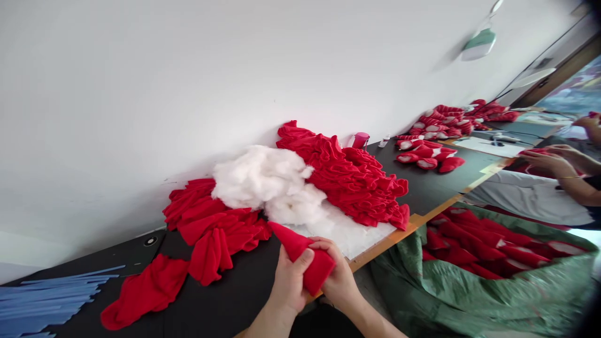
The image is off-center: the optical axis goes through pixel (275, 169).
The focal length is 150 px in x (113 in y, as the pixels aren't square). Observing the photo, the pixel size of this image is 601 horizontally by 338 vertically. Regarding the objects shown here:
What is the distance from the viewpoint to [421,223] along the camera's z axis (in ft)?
1.856

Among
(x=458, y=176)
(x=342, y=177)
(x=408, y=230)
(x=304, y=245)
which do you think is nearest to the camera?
(x=304, y=245)

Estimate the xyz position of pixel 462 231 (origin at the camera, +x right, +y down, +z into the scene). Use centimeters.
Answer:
(102.0, 44.9, 81.0)

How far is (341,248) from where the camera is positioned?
494 millimetres

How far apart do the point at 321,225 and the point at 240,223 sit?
0.906 ft

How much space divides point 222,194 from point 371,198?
525 millimetres

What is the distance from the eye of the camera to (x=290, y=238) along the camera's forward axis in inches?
11.44

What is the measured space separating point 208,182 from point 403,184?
0.752 meters

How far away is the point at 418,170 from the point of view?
0.883 meters

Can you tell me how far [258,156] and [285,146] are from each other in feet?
0.536

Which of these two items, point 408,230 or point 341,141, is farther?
point 341,141

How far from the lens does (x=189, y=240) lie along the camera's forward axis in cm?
48.3

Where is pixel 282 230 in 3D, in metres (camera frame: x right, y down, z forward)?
(0.013, 0.166, 0.305)

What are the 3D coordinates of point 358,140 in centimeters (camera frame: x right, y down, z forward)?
(49.8, -24.1, 90.0)

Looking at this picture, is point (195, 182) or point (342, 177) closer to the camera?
point (342, 177)

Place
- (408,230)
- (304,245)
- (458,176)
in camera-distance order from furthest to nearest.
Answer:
(458,176) > (408,230) > (304,245)

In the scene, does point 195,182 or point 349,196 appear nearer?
point 349,196

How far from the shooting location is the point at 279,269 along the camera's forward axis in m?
0.254

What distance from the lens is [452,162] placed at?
80.6cm

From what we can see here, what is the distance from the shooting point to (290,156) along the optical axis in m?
0.514

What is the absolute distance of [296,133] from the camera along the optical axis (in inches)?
24.10

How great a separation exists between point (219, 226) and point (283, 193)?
0.260m

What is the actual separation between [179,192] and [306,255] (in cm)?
58.0
